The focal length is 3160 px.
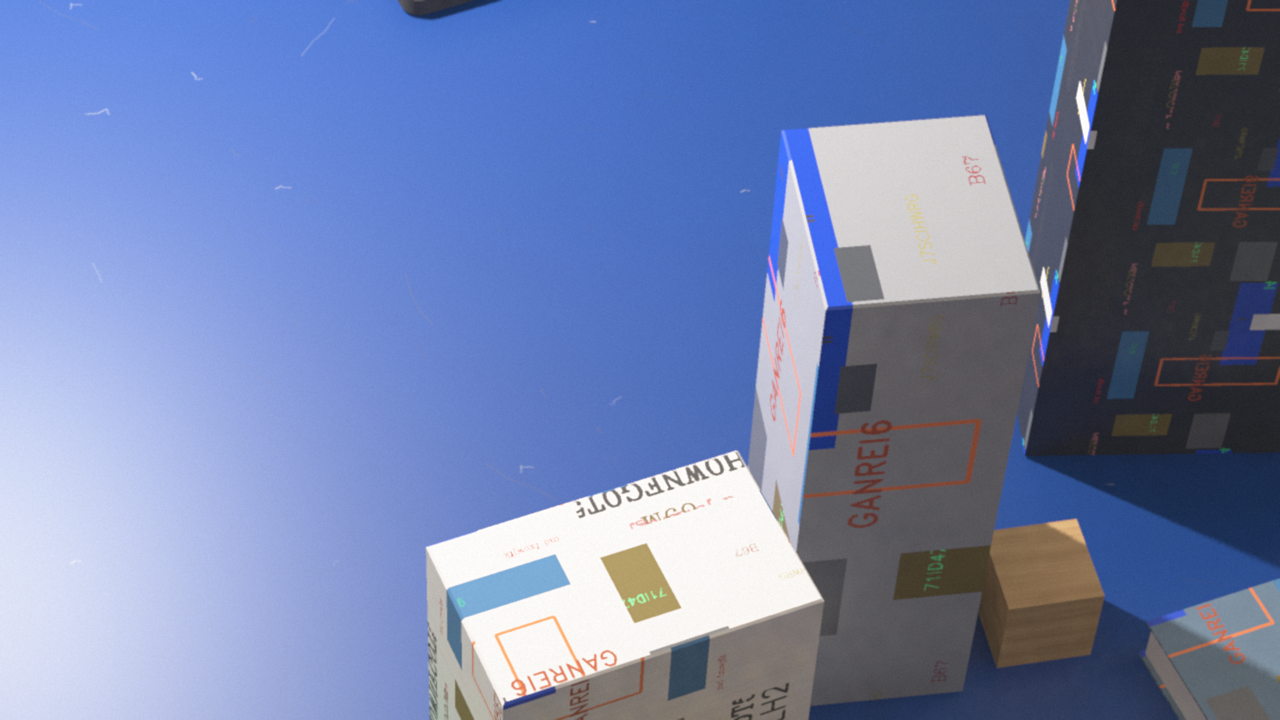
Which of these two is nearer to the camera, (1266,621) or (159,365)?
(1266,621)

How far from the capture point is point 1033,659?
3.724ft

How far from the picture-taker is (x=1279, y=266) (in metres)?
1.126

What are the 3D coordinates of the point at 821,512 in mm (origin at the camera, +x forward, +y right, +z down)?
(1036, 59, 50)

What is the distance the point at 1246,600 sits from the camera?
1134mm

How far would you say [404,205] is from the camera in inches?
50.21

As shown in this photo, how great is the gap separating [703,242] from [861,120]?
98 mm

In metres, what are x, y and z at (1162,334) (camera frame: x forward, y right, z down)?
(1.151, 0.190, -0.009)

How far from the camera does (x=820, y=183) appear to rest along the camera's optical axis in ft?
3.265

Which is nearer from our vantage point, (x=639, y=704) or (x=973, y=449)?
(x=639, y=704)

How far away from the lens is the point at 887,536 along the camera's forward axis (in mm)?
1051

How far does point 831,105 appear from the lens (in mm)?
1323

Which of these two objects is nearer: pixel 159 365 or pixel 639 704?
pixel 639 704

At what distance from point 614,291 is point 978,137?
0.881 ft

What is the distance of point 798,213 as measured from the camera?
99.3cm

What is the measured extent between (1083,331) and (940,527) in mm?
131

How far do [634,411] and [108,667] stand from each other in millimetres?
224
